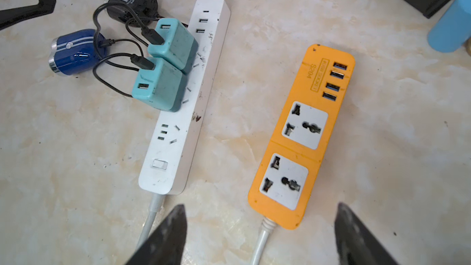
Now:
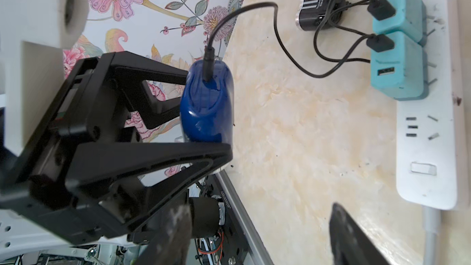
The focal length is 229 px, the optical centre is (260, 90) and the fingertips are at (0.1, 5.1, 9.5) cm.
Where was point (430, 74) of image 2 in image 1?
[185, 95]
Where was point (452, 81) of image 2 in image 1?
[196, 104]
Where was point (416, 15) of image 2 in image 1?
[182, 49]
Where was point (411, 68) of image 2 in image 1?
[163, 89]
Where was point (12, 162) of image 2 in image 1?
out of view
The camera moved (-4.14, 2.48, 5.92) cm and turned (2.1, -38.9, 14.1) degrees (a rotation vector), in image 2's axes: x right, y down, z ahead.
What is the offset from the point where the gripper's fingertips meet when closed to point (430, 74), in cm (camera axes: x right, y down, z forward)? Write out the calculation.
Match in image 1: (185, 95)
Lens distortion: small
With the camera's turn undone = (185, 95) rotated by (-2.1, 38.9, -14.1) degrees = (350, 102)
Shift in x = 350 − 430 = -80 px
Pixels from centre = 350 − 260 = 90 px
Depth = (focal length × move right − pixels from centre × move ahead) / shift = (229 × (-4.14) − 90 × 5.92) / (-80) = (-948.06 − 532.8) / (-80) = -1480.86 / (-80) = 18.5 cm
Right of the camera = (x − centre x) × depth / focal length = (430 − 260) × 18.5 / 229 = 13.7 cm
Down from the camera = (y − centre y) × depth / focal length = (74 − 90) × 18.5 / 229 = -1.3 cm
From the fingertips = (right, down, depth) − fingertips = (13.7, -1.3, 18.5) − (0.1, 5.1, 9.5) = (13.6, -6.4, 9.0) cm
Would the fingertips close on that exact spot? no
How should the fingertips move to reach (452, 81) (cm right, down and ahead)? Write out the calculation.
Match in image 1: (196, 104)
Lens distortion: small
With the camera's turn undone = (196, 104) rotated by (-2.1, 38.9, -14.1) degrees = (364, 109)
Shift in x = 364 − 452 = -88 px
Pixels from centre = 364 − 260 = 104 px
Depth = (focal length × move right − pixels from centre × move ahead) / shift = (229 × (-4.14) − 104 × 5.92) / (-88) = (-948.06 − 615.68) / (-88) = -1563.74 / (-88) = 17.8 cm
Right of the camera = (x − centre x) × depth / focal length = (452 − 260) × 17.8 / 229 = 14.9 cm
Down from the camera = (y − centre y) × depth / focal length = (81 − 90) × 17.8 / 229 = -0.7 cm
From the fingertips = (right, down, depth) − fingertips = (14.9, -0.7, 17.8) − (0.1, 5.1, 9.5) = (14.8, -5.8, 8.3) cm
Would the fingertips close on that exact spot? no
